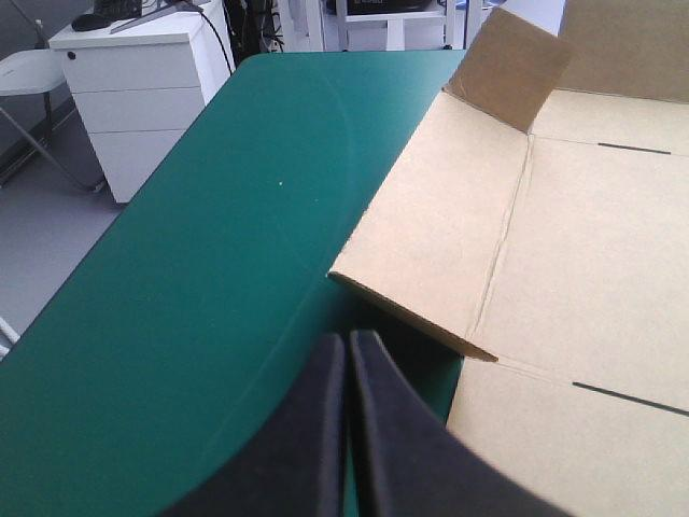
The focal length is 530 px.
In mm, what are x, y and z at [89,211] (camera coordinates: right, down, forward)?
(-907, -74, 1942)

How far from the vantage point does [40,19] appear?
214.8 cm

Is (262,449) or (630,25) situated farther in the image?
(630,25)

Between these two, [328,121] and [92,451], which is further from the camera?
[328,121]

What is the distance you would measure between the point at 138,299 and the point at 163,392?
0.292ft

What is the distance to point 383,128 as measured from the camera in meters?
0.56

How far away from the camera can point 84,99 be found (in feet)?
5.40

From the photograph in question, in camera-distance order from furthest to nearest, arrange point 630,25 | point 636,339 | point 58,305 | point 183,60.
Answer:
point 183,60 → point 630,25 → point 58,305 → point 636,339

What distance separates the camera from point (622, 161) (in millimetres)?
477

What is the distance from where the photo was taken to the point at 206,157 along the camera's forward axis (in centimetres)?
54.2

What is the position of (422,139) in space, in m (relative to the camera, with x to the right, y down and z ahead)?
(0.057, -0.064, 0.369)

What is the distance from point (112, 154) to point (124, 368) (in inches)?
62.42

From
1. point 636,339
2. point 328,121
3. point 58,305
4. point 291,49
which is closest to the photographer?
point 636,339

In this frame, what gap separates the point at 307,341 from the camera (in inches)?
13.58

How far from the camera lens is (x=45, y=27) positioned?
7.096 feet

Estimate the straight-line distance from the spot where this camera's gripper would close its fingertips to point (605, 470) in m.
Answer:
0.21

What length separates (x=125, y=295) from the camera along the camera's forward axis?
392mm

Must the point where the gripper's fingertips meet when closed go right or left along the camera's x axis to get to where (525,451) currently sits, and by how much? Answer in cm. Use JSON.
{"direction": "right", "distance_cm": 9.4}

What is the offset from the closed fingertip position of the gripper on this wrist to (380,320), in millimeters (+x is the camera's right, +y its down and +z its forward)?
(25, 27, 234)

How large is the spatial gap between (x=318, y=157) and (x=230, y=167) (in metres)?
0.09

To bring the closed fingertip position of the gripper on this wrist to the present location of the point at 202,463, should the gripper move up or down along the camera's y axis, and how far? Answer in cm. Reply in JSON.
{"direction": "down", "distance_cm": 9.3}

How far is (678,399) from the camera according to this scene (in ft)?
0.96

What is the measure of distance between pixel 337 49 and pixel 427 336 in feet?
9.30

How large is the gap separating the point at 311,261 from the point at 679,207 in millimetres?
290

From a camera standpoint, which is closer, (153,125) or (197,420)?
(197,420)

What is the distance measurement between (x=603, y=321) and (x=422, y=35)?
286.4 cm

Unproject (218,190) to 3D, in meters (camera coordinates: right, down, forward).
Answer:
(-0.114, -0.039, 0.494)
